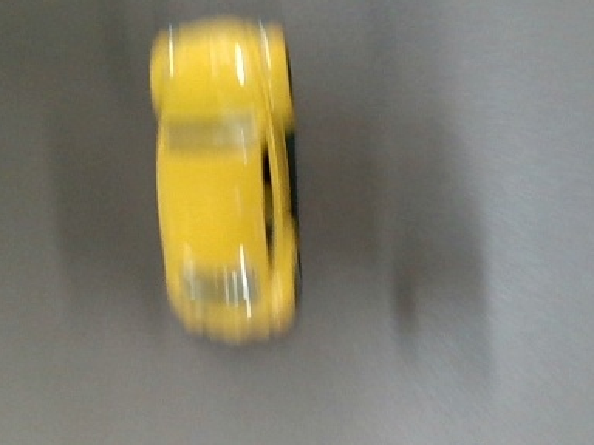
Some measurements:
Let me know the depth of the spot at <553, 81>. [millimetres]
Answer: 192
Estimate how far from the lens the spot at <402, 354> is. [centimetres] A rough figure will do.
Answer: 21
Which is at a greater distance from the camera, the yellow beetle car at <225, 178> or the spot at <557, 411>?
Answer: spot at <557, 411>
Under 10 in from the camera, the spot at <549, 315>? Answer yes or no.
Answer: Yes.
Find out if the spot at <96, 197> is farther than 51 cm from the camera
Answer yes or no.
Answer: No.
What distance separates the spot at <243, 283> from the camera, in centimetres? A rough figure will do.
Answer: 18
